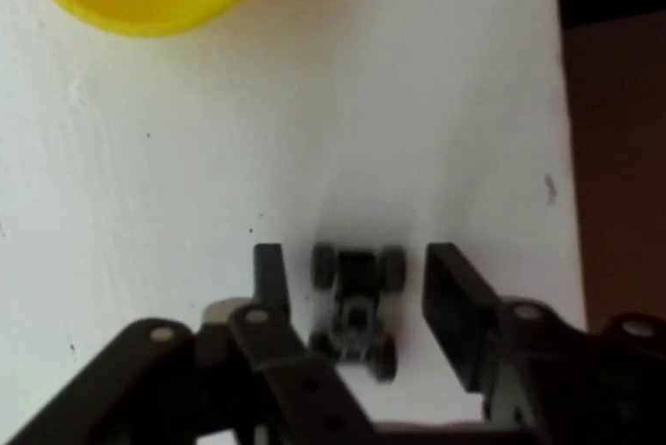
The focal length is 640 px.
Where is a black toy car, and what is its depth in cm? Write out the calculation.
Location: (361, 274)
Edges: (352, 362), (359, 250)
Span in pixels = sqrt((359 - 352)^2 + (362 - 250)^2) = 112 px
True span: about 3.2 cm
Depth = focal length * true span / span in pixels = 640 * 3.2 / 112 = 18.3 cm
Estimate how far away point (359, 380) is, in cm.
18.5
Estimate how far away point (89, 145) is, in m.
0.175
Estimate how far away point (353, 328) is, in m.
0.174
